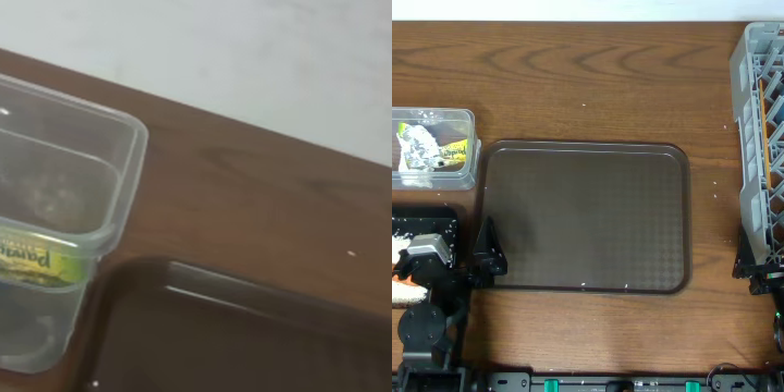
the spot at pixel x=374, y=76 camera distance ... 58.6 centimetres
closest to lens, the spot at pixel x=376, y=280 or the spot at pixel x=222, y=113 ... the spot at pixel x=376, y=280
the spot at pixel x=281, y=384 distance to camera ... 31.5 centimetres
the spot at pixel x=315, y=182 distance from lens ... 54.7 centimetres
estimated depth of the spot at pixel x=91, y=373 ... 28.0 centimetres
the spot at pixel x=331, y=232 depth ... 47.7 centimetres
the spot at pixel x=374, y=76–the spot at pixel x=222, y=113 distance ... 17.2 centimetres
